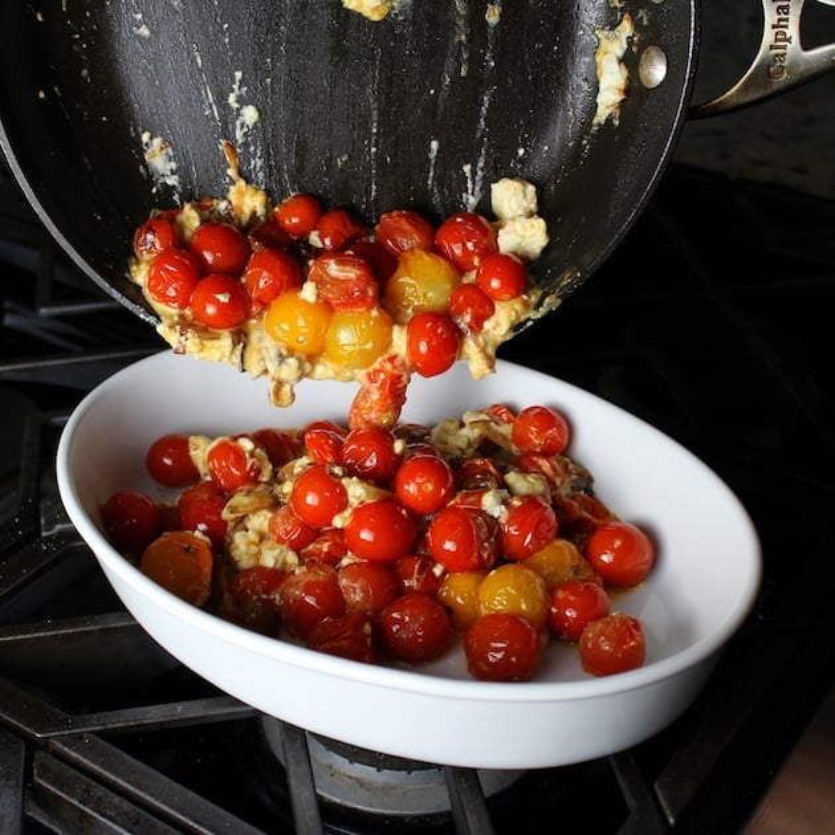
I'd like to know the distance between the burst tomato at (x=379, y=530) and the crumbled cheese at (x=612, y=69). Answer in cm.

19.0cm.

What distance separates the surface at (x=683, y=529) from the stove burner at (x=378, y=778)? Answer in cm.

15.7cm.

Is the red cherry tomato at (x=502, y=648) nearer than 50cm to the camera or not?

No.

Check whether the distance from the camera to the surface at (x=679, y=664) is below 27cm.

No.

